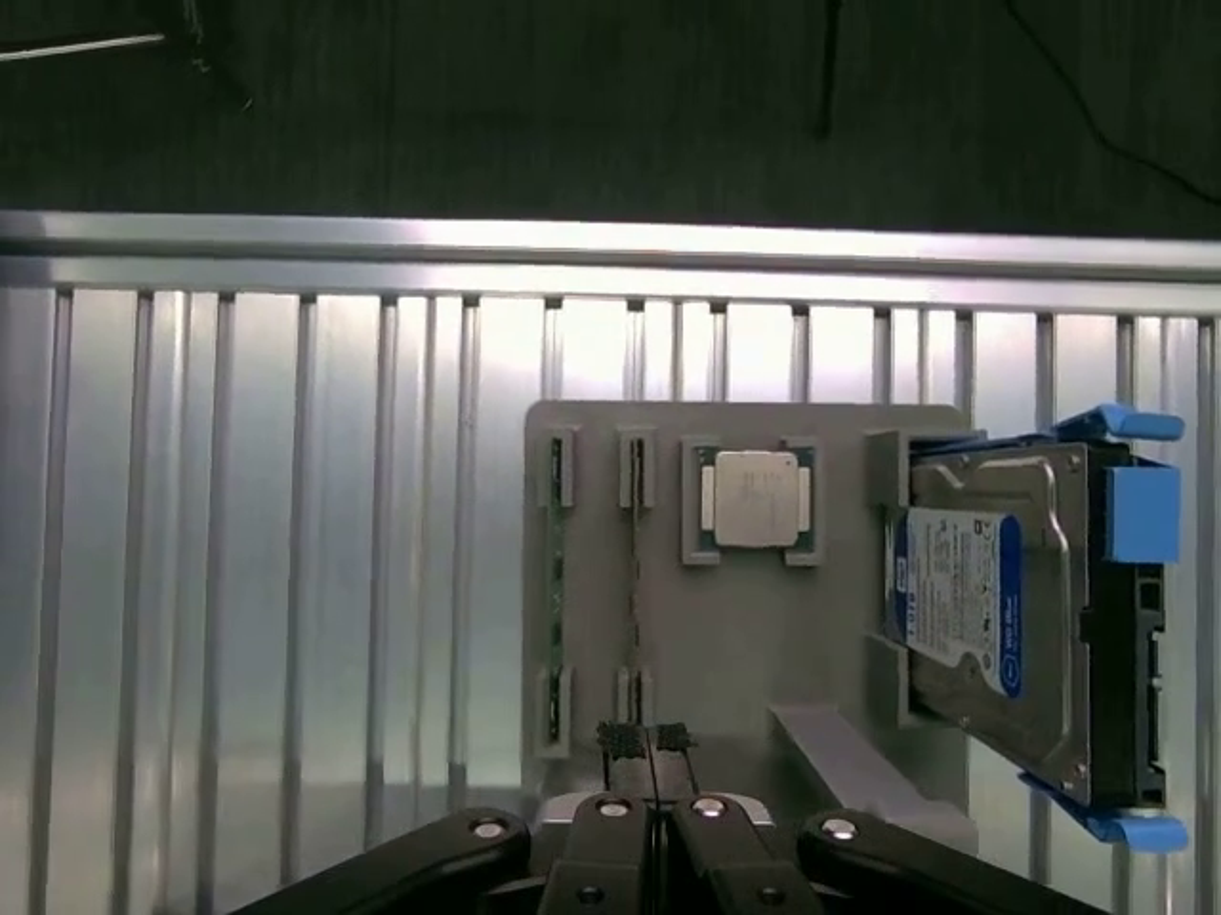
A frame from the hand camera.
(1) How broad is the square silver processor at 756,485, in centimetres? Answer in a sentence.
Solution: The width across the square silver processor at 756,485 works out to 4.4 cm.
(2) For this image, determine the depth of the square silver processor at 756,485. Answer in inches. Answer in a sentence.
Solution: From the viewpoint of this photo, the square silver processor at 756,485 is 13.4 in away.
